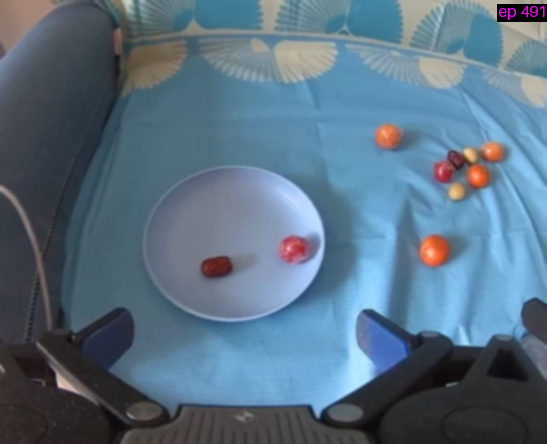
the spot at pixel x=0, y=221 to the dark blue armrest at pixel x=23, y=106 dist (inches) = 6.4
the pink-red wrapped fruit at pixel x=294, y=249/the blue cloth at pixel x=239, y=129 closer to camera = pink-red wrapped fruit
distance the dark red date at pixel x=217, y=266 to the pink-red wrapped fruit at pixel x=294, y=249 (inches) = 3.2
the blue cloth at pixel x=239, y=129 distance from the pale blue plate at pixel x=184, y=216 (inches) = 6.8
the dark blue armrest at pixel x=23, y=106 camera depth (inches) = 12.4
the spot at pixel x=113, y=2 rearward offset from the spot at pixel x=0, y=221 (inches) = 9.8
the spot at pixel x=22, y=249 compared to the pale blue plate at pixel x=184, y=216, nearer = spot at pixel x=22, y=249
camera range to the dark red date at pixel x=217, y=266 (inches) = 13.5
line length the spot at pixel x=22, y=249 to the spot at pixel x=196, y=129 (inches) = 11.7
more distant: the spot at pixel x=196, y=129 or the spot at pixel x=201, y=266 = spot at pixel x=196, y=129
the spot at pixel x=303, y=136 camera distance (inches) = 19.1
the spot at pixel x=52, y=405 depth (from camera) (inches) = 2.0
